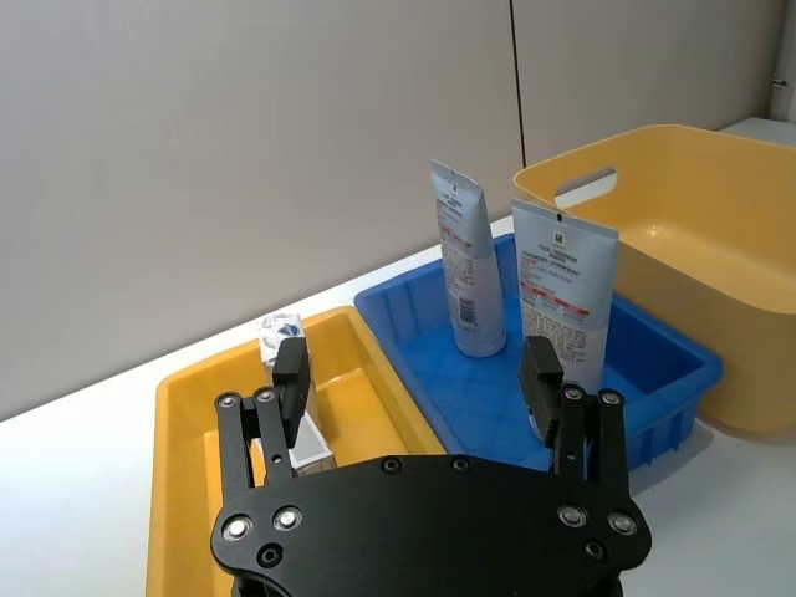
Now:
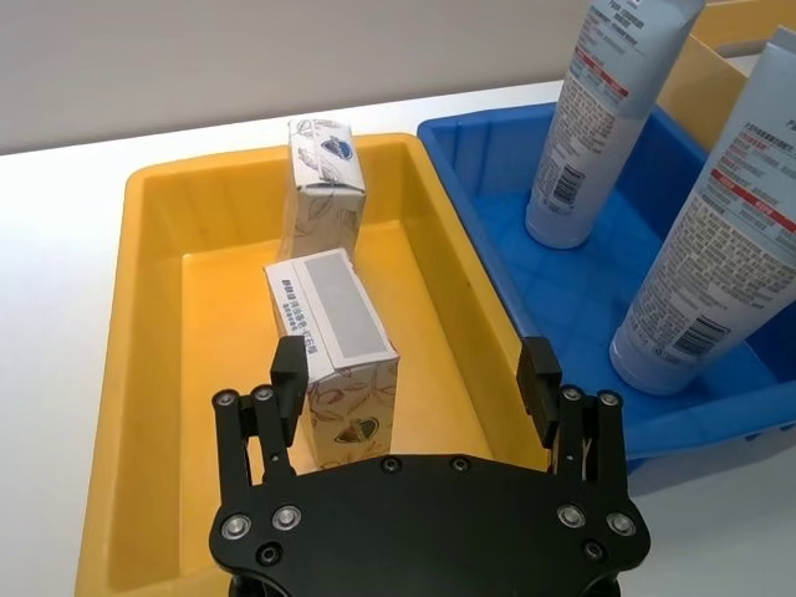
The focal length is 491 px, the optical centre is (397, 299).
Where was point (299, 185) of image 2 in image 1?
[264, 362]
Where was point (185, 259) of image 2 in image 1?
[206, 436]
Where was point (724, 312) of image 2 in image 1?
[567, 370]
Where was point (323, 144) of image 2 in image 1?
[279, 330]
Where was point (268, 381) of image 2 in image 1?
hidden
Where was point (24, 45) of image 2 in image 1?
[82, 316]
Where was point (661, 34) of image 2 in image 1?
[470, 208]
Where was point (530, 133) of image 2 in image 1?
[436, 281]
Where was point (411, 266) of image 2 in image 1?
[374, 400]
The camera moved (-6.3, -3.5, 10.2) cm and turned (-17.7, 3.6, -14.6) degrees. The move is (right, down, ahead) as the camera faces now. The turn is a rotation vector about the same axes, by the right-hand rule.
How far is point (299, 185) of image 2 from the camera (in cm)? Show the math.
In image 1: (264, 362)
Lens distortion: small
Corrected for the turn = (264, 362) rotated by (17.7, -3.6, 14.6) degrees = (235, 169)
Parallax in x = 235 - 299 = -64 px
Pixels from centre = 235 - 397 = -162 px
Depth = (focal length * move right - pixels from centre * move ahead) / parallax = (491 * (-6.3) - (-162) * 10.2) / (-64) = (-3093.3 - (-1652.4)) / (-64) = -1440.9 / (-64) = 22.5 cm
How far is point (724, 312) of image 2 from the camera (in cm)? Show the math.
In image 1: (567, 370)
Lens distortion: small
Corrected for the turn = (567, 370) rotated by (17.7, -3.6, 14.6) degrees = (528, 255)
Parallax in x = 528 - 724 = -196 px
Pixels from centre = 528 - 397 = 131 px
Depth = (focal length * move right - pixels from centre * move ahead) / parallax = (491 * (-6.3) - 131 * 10.2) / (-196) = (-3093.3 - 1336.2) / (-196) = -4429.5 / (-196) = 22.6 cm
